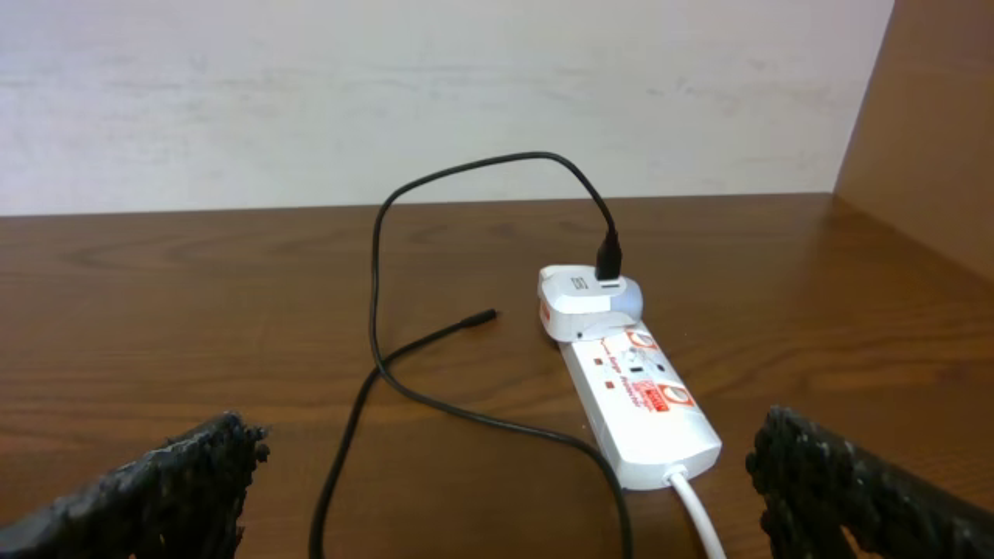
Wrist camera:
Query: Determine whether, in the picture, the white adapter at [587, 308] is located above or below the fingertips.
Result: The white adapter at [587, 308] appears above the fingertips in the picture.
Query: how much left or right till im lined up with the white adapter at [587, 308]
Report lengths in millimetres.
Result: 63 millimetres right or so.
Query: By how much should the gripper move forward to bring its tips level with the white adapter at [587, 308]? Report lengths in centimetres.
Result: That'd be 23.3 centimetres.
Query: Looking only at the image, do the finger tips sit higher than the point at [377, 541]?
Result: Yes.
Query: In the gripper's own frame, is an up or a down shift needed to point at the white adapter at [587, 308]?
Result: It's down in the gripper's frame.
